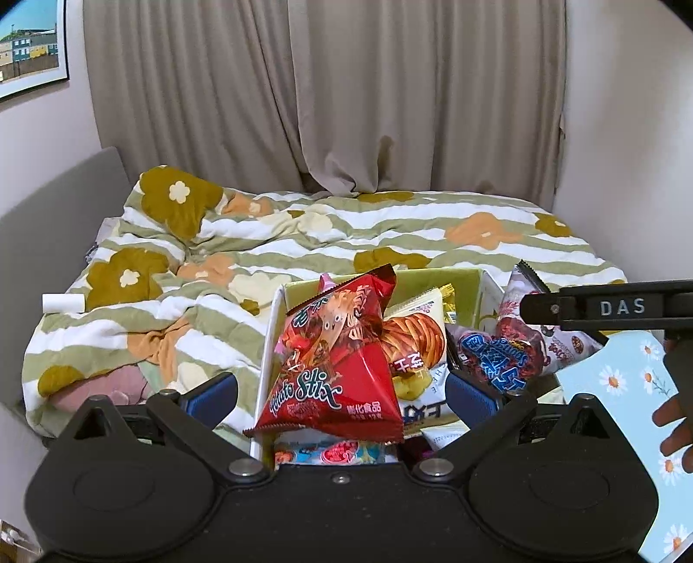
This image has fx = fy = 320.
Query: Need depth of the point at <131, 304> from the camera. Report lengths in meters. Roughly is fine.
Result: 0.67 m.
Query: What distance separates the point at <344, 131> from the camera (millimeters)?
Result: 1149 mm.
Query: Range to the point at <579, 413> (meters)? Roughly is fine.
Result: 0.07 m.
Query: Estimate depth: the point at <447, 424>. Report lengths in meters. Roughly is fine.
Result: 0.22 m.
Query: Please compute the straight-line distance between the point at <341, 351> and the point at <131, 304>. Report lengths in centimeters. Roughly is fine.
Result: 71 cm.
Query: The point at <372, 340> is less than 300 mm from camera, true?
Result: Yes.
